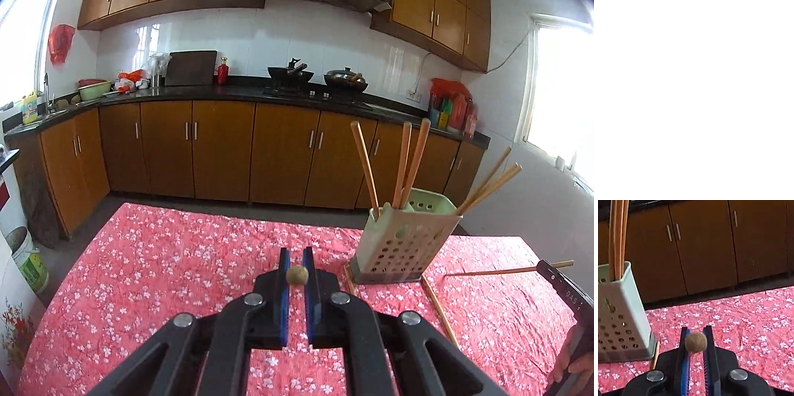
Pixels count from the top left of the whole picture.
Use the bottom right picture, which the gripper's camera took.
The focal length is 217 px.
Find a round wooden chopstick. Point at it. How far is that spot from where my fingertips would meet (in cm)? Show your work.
Where the fingertips would meet: pixel (698, 339), depth ≈ 12.9 cm
Round wooden chopstick: pixel (696, 342), depth ≈ 9.8 cm
Ahead = object depth - fingertip depth = 9.8 - 12.9 = -3.1 cm
Right of the fingertips ≈ -0.1 cm
Down from the fingertips ≈ -0.7 cm
Distance = sqrt(ahead^2 + right^2 + down^2) = sqrt((-3.1)^2 + (-0.1)^2 + (-0.7)^2) = 3.2 cm
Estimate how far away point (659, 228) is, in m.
1.357
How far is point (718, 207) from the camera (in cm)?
133.8
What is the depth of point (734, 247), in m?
1.472
